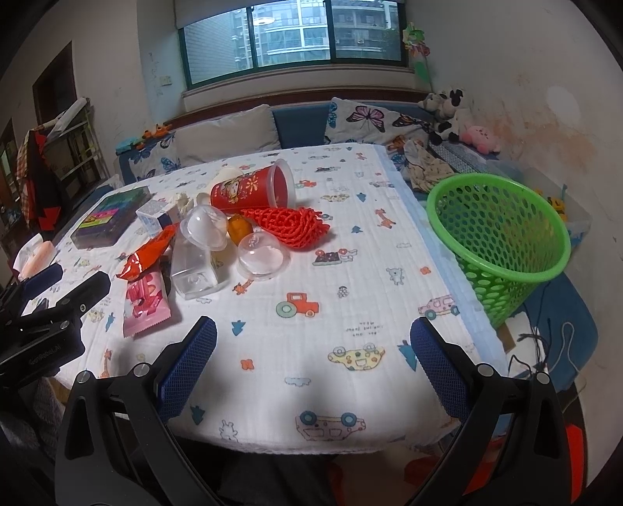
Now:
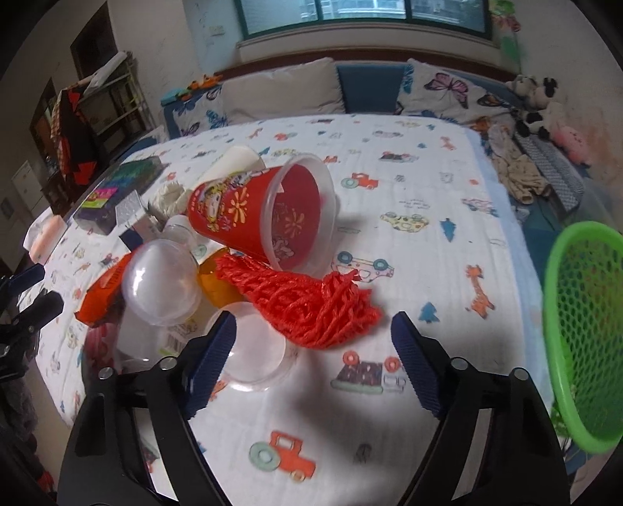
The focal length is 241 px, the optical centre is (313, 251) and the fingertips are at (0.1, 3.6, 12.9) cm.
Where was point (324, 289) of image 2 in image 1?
[304, 215]
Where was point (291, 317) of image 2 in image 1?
[288, 226]
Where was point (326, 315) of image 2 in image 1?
[307, 227]
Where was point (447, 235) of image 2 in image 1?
[361, 199]
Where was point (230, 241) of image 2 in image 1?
[244, 205]
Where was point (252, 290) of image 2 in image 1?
[266, 218]
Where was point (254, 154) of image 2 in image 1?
[239, 171]
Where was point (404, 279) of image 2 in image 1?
[339, 219]
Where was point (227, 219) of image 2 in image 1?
[245, 192]
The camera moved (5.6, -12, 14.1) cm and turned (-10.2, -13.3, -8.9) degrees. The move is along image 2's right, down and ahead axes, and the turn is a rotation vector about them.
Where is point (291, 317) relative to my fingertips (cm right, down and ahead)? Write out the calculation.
Match in image 1: (288, 226)
Lens distortion: small
With the camera's turn undone = (288, 226) rotated by (10.2, 13.3, 8.9) degrees = (352, 182)
Disparity in y = 182 - 317 = -135 px
Pixels from centre = 182 - 251 = -69 px
Depth = (focal length · move down - pixels from centre · move ahead) / disparity = (241 · (-12) - (-69) · 14.1) / (-135) = (-2892 - (-972.9)) / (-135) = -1919.1 / (-135) = 14.2 cm
Right of the camera = (x - centre x) · depth / focal length = (291 - 313) · 14.2 / 241 = -1.3 cm
Down from the camera = (y - centre y) · depth / focal length = (317 - 251) · 14.2 / 241 = 3.9 cm
Offset = (right, down, depth) - fingertips = (-1.3, 3.9, 14.2) - (0.1, 3.6, 12.9) = (-1.4, 0.3, 1.3) cm
Between the fingers? maybe
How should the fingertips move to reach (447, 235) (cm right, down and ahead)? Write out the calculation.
Match in image 1: (361, 199)
Lens distortion: significant, but it mostly cancels in the depth
With the camera's turn undone = (361, 199) rotated by (10.2, 13.3, 8.9) degrees = (440, 159)
Disparity in y = 159 - 235 = -76 px
Pixels from centre = 159 - 251 = -92 px
Depth = (focal length · move down - pixels from centre · move ahead) / disparity = (241 · (-12) - (-92) · 14.1) / (-76) = (-2892 - (-1297.2)) / (-76) = -1594.8 / (-76) = 21.0 cm
Right of the camera ≈ 13.3 cm
Down from the camera ≈ -1.5 cm
Offset = (right, down, depth) - fingertips = (13.3, -1.5, 21.0) - (0.1, 3.6, 12.9) = (13.2, -5.1, 8.1) cm
Between the fingers? no
